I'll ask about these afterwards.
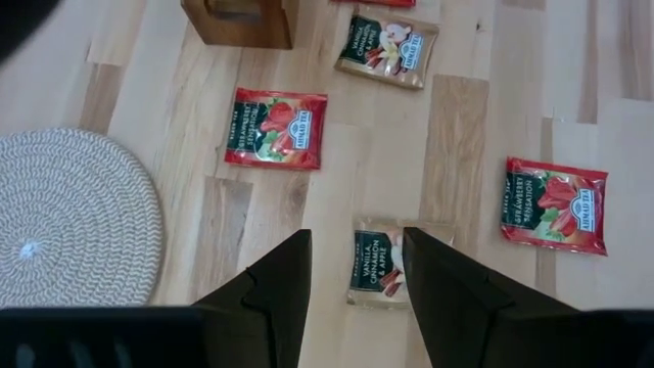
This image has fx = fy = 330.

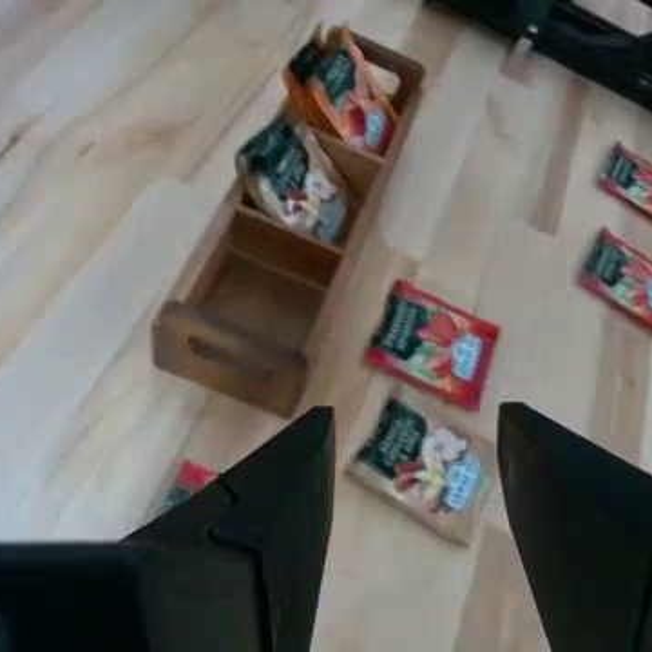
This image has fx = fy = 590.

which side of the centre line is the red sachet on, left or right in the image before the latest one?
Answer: right
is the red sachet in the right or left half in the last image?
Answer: right
